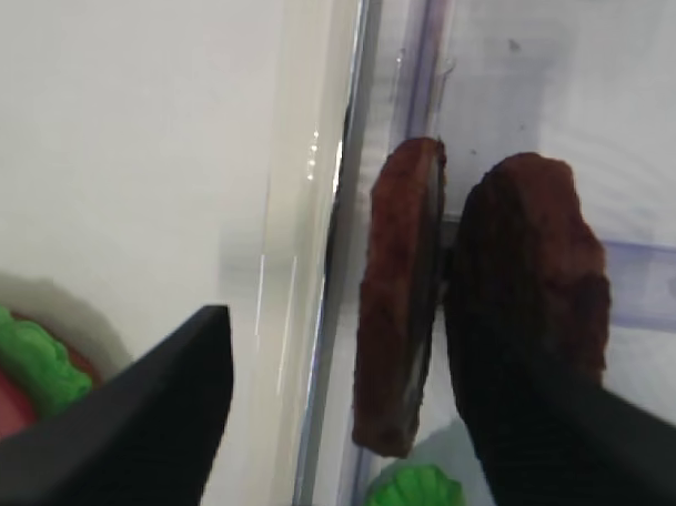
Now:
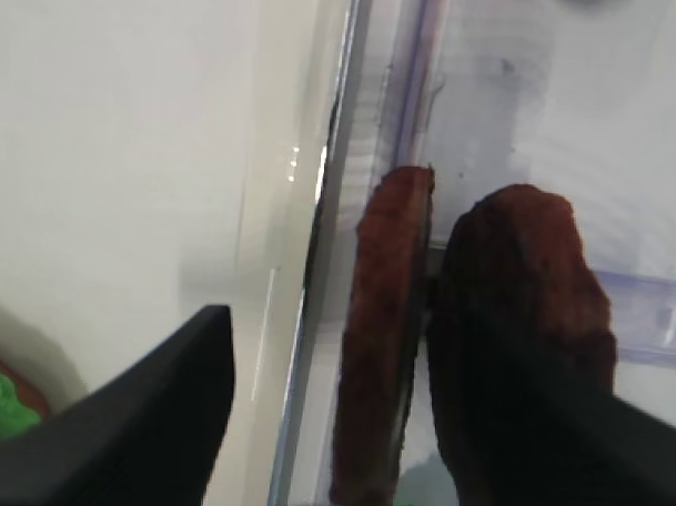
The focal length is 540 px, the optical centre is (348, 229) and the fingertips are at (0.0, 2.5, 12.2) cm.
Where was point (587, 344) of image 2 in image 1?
[582, 287]
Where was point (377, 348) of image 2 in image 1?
[390, 293]
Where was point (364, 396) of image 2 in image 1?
[379, 335]
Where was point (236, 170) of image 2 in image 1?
[262, 155]
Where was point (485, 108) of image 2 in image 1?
[495, 87]
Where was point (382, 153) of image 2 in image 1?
[396, 133]
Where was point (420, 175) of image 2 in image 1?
[427, 143]
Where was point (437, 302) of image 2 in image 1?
[453, 270]
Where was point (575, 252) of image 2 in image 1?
[574, 209]
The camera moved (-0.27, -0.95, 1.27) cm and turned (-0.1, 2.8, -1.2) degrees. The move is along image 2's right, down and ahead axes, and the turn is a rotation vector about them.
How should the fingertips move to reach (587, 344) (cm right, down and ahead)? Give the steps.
Match in image 1: (582, 287)
Lens distortion: small
Corrected for the turn = (582, 287) rotated by (0.1, -2.8, 1.2) degrees = (550, 289)
Shift in y = 289 - 344 = -55 px
Pixels from centre = 289 - 229 = 60 px
Depth = (focal length * move down - pixels from centre * move ahead) / shift = (540 * (-0.95) - 60 * 1.27) / (-55) = (-513 - 76.2) / (-55) = -589.2 / (-55) = 10.7 cm
Right of the camera = (x - centre x) * depth / focal length = (587 - 348) * 10.7 / 540 = 4.7 cm
Down from the camera = (y - centre y) * depth / focal length = (344 - 229) * 10.7 / 540 = 2.3 cm
From the fingertips = (right, down, depth) - fingertips = (4.7, 2.3, 10.7) - (0.0, 2.5, 12.2) = (4.7, -0.2, -1.5) cm
Is that point where the fingertips would close? maybe
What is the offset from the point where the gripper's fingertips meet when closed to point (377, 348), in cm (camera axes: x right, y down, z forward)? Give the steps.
Match in image 1: (390, 293)
Lens distortion: small
Corrected for the turn = (390, 293) rotated by (0.1, -2.8, 1.2) degrees = (362, 292)
Shift in y = 292 - 348 = -56 px
Pixels from centre = 292 - 229 = 63 px
Depth = (focal length * move down - pixels from centre * move ahead) / shift = (540 * (-0.95) - 63 * 1.27) / (-56) = (-513 - 80.01) / (-56) = -593.01 / (-56) = 10.6 cm
Right of the camera = (x - centre x) * depth / focal length = (377 - 348) * 10.6 / 540 = 0.6 cm
Down from the camera = (y - centre y) * depth / focal length = (348 - 229) * 10.6 / 540 = 2.3 cm
From the fingertips = (right, down, depth) - fingertips = (0.6, 2.3, 10.6) - (0.0, 2.5, 12.2) = (0.6, -0.2, -1.6) cm
Is that point where the fingertips would close? yes
